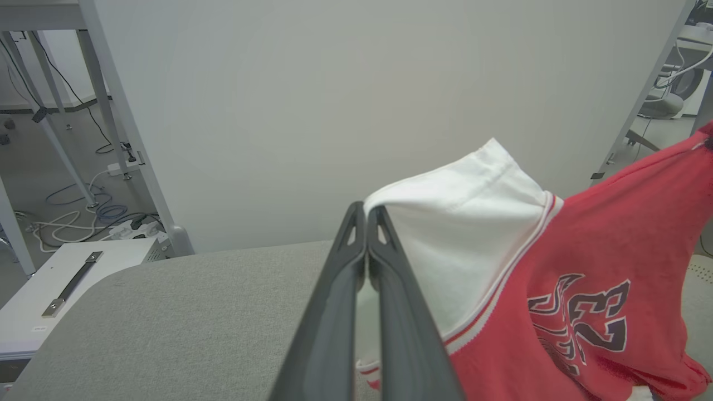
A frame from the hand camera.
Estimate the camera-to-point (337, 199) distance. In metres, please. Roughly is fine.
0.71 m
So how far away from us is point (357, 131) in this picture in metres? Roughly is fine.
0.61 m
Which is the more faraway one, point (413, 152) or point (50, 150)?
point (50, 150)
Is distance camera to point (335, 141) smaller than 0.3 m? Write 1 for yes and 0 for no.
0
